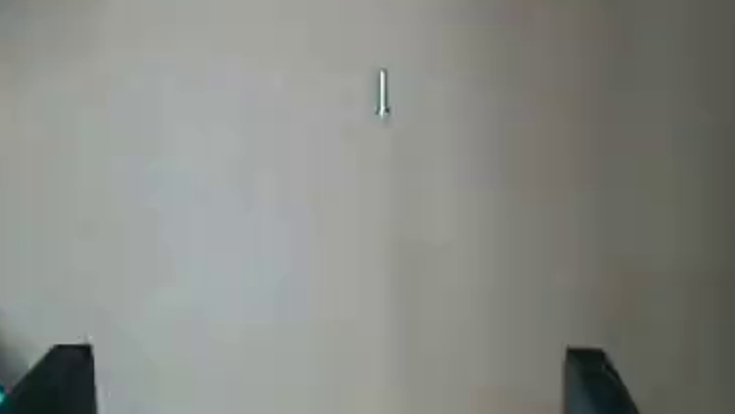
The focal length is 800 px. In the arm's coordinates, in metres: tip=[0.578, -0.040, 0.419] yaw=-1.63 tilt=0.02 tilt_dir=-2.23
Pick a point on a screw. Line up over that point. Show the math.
Screw: at (383, 95)
Going straight down, the gripper lands at: (367, 92)
Gap right in the picture ≈ 0.012 m
Gap up in the picture ≈ -0.001 m
Picture right, in the arm's axes = (cos(yaw), sin(yaw)) = (cos(-1.63), sin(-1.63)) = (-0.059, -0.998)
Picture up, in the arm's axes = (-sin(yaw), cos(yaw)) = (0.998, -0.059)
Move = gap right × picture right + gap up × picture up = 0.012 × (-0.059, -0.998) + (-0.001) × (0.998, -0.059) = (-0.002, -0.012) m
Target = tip + move = (0.578, -0.040) + (-0.002, -0.012) = (0.576, -0.052) m
Length of the move = √((-0.002)² + (-0.012)²) = 0.012 m
Lined up before moving (within 0.02 m)? 0.012 < 0.02, so yes
